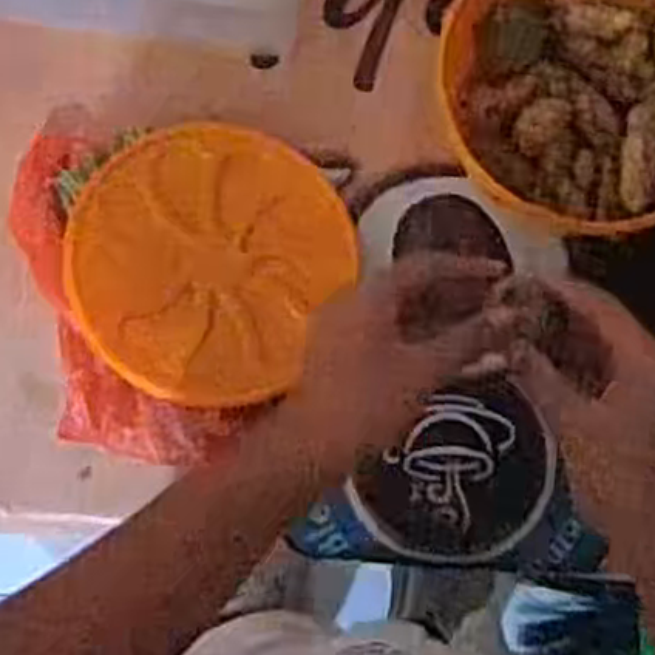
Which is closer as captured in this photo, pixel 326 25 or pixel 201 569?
pixel 201 569

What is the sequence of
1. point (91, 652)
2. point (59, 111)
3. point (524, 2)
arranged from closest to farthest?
point (91, 652) → point (524, 2) → point (59, 111)

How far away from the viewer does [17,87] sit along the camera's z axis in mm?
833

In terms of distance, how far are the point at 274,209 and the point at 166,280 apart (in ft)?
0.293

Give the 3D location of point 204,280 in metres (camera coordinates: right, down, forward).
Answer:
(-0.082, -0.031, 0.774)

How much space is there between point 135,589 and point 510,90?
415 millimetres

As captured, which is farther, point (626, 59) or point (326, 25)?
point (326, 25)

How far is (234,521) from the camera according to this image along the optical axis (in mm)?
571

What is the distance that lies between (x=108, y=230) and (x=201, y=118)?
113 millimetres

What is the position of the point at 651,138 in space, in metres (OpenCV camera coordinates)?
(0.215, -0.126, 0.761)

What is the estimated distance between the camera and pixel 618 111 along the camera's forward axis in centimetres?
76.1

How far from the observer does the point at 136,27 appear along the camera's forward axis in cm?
84.2

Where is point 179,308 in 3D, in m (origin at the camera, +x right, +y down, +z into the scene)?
(-0.098, -0.013, 0.771)

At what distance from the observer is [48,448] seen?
2.673 ft

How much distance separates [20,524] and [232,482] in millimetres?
288

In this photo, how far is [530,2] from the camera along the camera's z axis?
74.4 cm

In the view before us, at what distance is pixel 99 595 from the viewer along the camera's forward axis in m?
0.538

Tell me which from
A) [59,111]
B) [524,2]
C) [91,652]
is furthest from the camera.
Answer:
[59,111]

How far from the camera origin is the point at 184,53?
844 mm

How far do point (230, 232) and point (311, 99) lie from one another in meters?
0.124

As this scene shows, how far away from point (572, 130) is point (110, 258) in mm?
318

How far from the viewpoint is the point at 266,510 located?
57.8 cm
